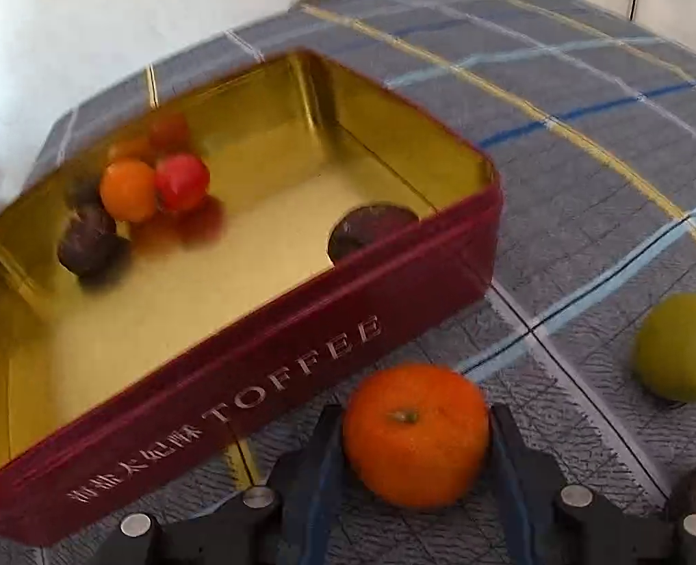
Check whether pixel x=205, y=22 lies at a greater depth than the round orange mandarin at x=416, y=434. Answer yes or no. yes
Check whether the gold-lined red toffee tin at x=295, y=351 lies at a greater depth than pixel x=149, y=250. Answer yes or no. no
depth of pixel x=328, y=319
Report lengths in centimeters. 11.3 cm
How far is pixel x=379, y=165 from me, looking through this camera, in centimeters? 20.7 cm
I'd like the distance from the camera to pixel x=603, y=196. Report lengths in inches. 6.8 in
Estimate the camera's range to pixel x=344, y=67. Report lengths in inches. 7.3 in
